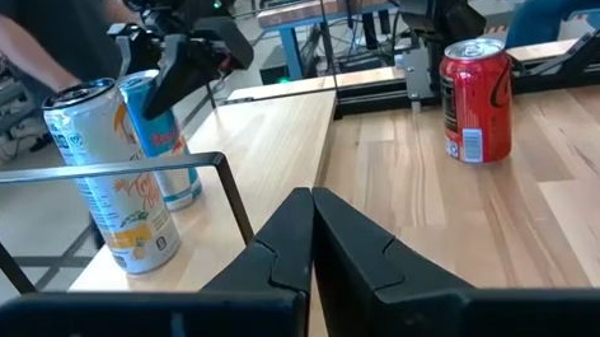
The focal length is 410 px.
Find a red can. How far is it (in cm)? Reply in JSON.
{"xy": [477, 62], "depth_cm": 38.1}
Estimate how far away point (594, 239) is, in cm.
32.0
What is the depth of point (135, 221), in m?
0.330
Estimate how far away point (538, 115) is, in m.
0.499
